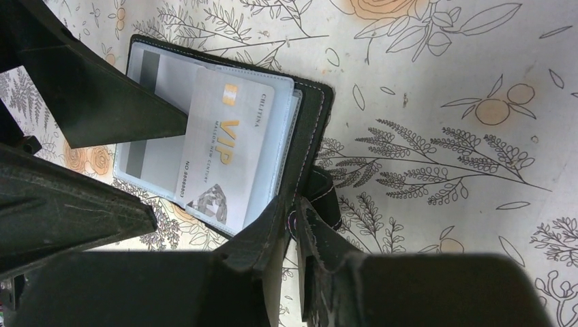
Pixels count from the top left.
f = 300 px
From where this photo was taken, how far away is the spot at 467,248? Somewhere near 0.127m.
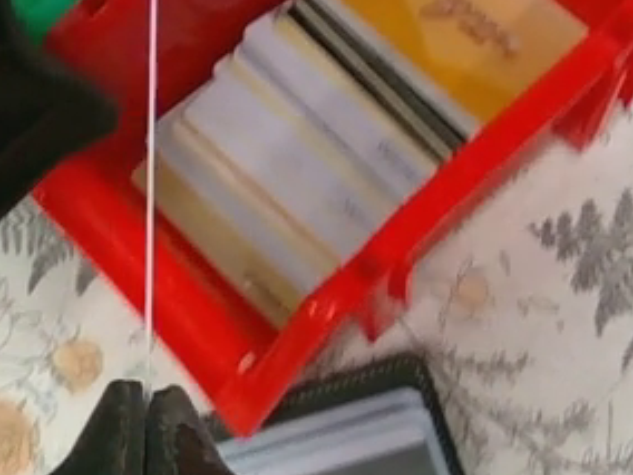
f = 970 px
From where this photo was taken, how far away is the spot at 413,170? Somewhere near 0.313m.
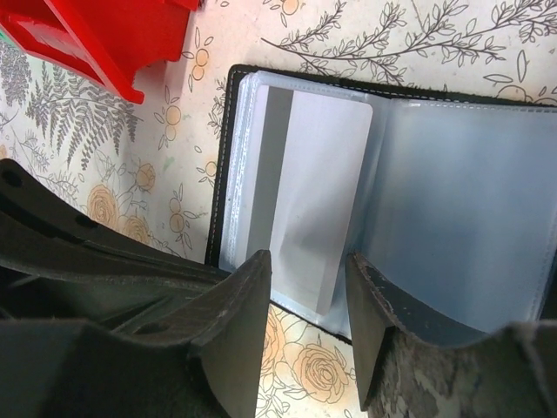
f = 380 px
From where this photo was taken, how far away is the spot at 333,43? Somewhere near 0.156m.
